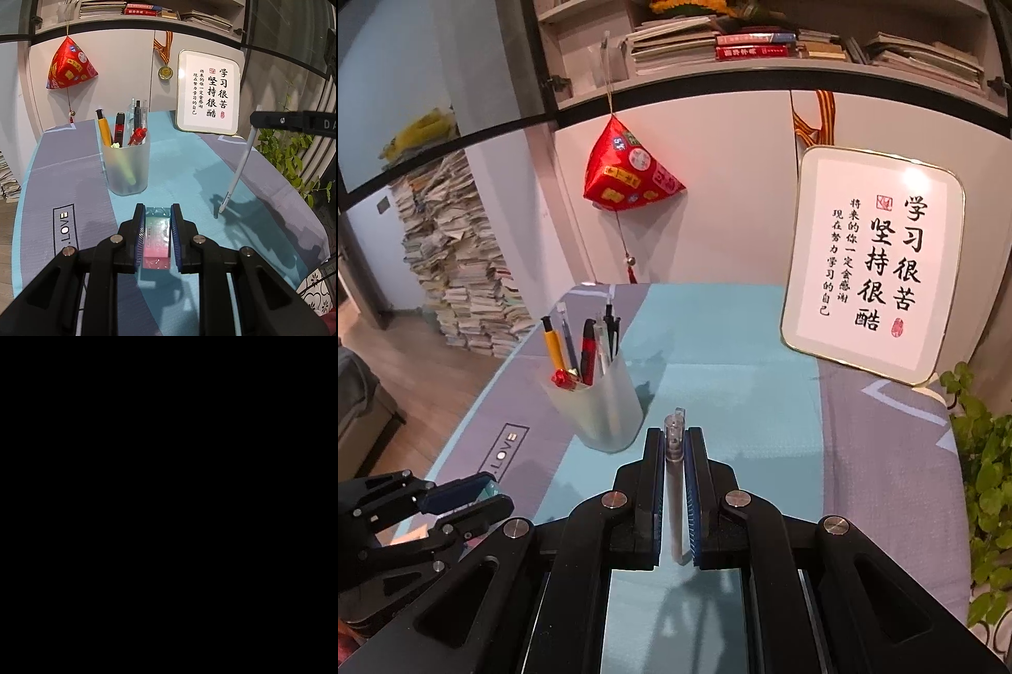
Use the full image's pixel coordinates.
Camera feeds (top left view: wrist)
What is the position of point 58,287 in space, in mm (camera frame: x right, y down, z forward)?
(-42, 47, 37)

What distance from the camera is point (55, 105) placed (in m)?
0.510

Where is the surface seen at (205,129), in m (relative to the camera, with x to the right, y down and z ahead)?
(0.106, -0.109, 0.432)

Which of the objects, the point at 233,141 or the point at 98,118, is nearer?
the point at 98,118

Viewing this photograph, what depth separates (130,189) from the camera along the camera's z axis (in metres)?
0.240

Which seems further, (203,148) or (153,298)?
(203,148)

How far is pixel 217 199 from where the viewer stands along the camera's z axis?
10.45 inches

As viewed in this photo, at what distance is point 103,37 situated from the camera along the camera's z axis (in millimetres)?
412

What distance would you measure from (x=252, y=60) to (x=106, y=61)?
817 mm

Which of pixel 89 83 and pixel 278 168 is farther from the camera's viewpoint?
pixel 278 168

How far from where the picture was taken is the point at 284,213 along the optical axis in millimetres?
249

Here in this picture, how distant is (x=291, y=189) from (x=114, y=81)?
716 millimetres

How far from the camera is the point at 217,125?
43.3 centimetres

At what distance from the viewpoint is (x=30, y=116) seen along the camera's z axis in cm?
44.1

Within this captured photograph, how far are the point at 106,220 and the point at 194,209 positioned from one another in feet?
0.444

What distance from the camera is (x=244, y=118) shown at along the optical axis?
928mm

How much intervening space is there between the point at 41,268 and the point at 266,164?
0.514m
